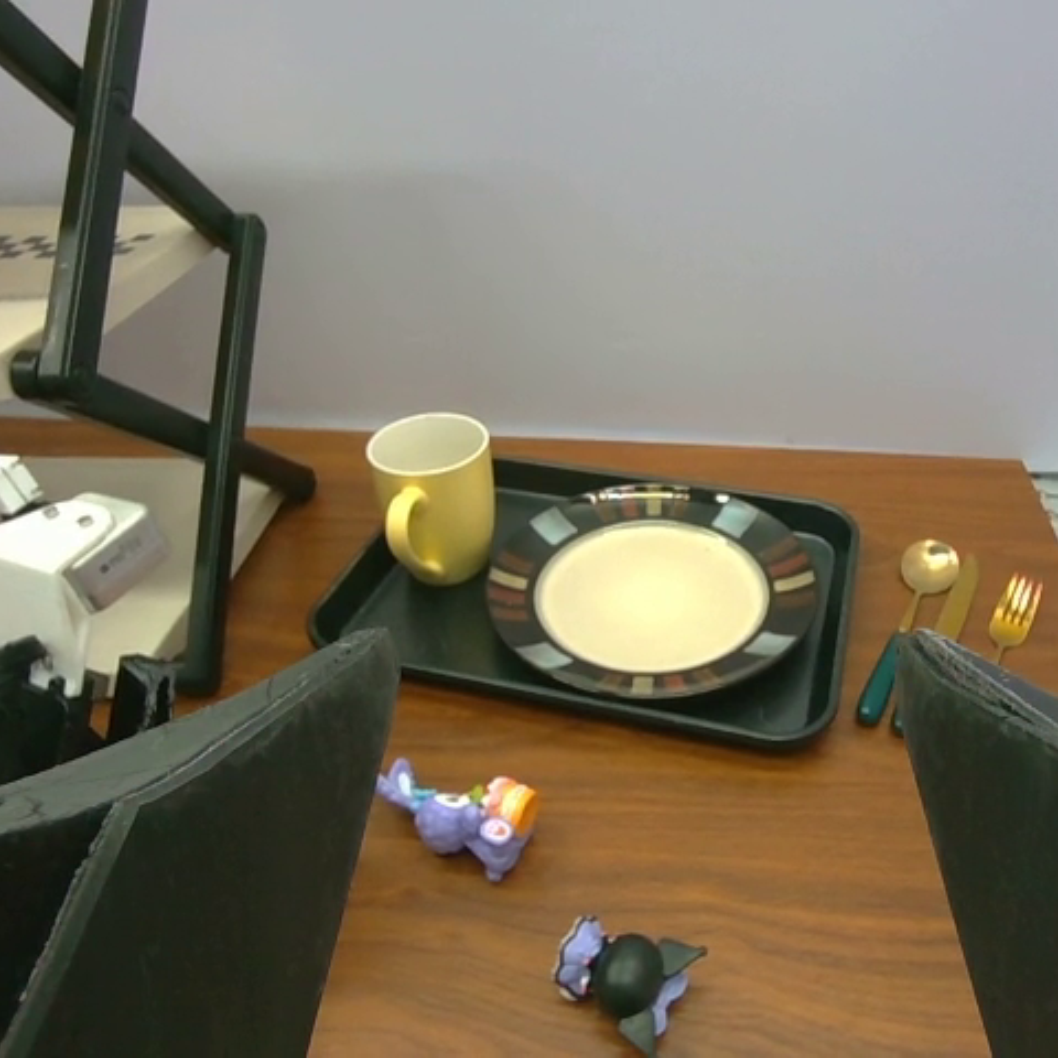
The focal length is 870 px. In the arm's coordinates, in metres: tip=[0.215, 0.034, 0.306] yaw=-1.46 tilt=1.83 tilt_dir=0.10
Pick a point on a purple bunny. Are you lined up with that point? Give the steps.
Purple bunny: pixel (450, 821)
Spot straight below the gripper: below the image
Gap right in the image ≈ -0.103 m
Gap up in the image ≈ 0.157 m
Image right, in the arm's axes = (cos(yaw), sin(yaw)) = (cos(-1.46), sin(-1.46)) = (0.111, -0.994)
Image up, in the arm's axes = (-sin(yaw), cos(yaw)) = (0.994, 0.111)
Move = gap right × image right + gap up × image up = -0.103 × (0.111, -0.994) + 0.157 × (0.994, 0.111) = (0.145, 0.120) m
New position = tip + move = (0.215, 0.034) + (0.145, 0.120) = (0.360, 0.154) m
Length of the move = √(0.145² + 0.120²) = 0.188 m
Lined up (within 0.02 m)? 0.188 ≥ 0.02, so no
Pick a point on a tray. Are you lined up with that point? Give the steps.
Tray: pixel (446, 640)
Spot straight below the gripper: below the image
Gap right in the image ≈ -0.139 m
Gap up in the image ≈ 0.318 m
Image right, in the arm's axes = (cos(yaw), sin(yaw)) = (cos(-1.46), sin(-1.46)) = (0.111, -0.994)
Image up, in the arm's axes = (-sin(yaw), cos(yaw)) = (0.994, 0.111)
Move = gap right × image right + gap up × image up = -0.139 × (0.111, -0.994) + 0.318 × (0.994, 0.111) = (0.301, 0.173) m
New position = tip + move = (0.215, 0.034) + (0.301, 0.173) = (0.516, 0.207) m
Length of the move = √(0.301² + 0.173²) = 0.347 m
Lined up (within 0.02 m)? 0.347 ≥ 0.02, so no
